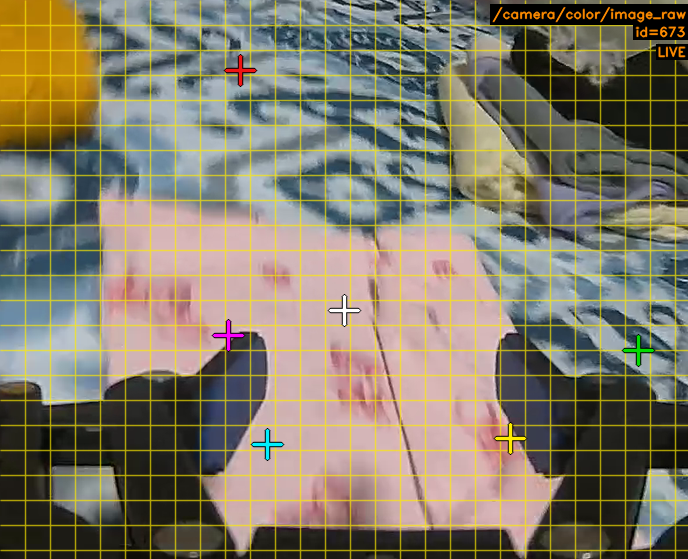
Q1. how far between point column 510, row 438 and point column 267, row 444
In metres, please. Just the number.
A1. 0.113

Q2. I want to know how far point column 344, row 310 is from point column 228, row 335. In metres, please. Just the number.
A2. 0.065

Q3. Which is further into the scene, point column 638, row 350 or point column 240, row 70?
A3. point column 240, row 70

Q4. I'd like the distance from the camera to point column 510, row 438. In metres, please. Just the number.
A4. 0.288

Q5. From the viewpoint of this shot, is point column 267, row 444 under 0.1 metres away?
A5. Nope.

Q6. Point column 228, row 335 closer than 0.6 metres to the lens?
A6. Yep.

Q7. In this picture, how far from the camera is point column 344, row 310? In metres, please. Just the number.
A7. 0.320

